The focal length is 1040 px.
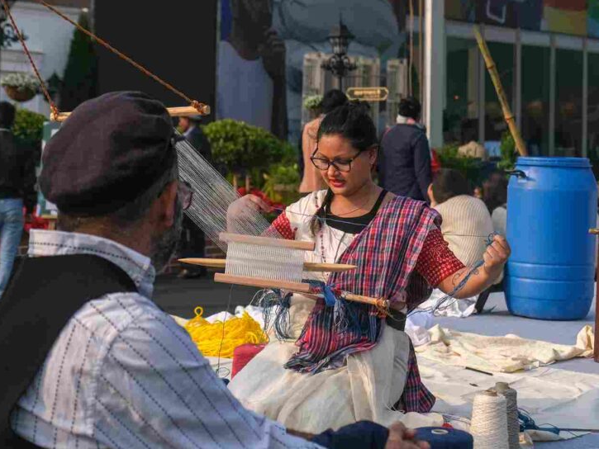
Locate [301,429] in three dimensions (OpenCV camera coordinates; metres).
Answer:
(0.01, 0.75, 3.81)

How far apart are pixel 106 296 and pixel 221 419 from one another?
10.0 inches

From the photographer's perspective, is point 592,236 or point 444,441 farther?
point 592,236

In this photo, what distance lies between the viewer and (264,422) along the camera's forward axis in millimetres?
1665

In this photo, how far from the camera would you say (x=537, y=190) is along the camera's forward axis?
24.6 feet

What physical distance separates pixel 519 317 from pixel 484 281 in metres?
4.25

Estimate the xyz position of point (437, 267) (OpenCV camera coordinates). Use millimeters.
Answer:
(506, 159, 3852)

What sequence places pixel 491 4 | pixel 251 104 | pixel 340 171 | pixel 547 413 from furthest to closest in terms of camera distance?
pixel 491 4, pixel 251 104, pixel 547 413, pixel 340 171

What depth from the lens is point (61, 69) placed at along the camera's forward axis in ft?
61.7

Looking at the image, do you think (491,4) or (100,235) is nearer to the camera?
(100,235)

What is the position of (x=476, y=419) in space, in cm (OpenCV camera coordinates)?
(67, 74, 400)

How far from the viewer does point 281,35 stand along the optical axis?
18.8 m

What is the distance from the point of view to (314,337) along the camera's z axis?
4061mm

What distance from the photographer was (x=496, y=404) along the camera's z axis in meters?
3.94

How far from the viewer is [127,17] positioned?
51.5 feet

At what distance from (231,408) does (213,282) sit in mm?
8671

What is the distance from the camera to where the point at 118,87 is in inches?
596

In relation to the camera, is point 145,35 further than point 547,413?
Yes

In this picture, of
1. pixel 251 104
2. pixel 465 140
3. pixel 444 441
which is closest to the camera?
pixel 444 441

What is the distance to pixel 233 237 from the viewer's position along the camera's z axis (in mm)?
3588

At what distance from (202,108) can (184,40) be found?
1280cm

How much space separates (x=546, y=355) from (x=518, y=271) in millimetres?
1648

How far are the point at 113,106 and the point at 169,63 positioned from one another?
15.0m
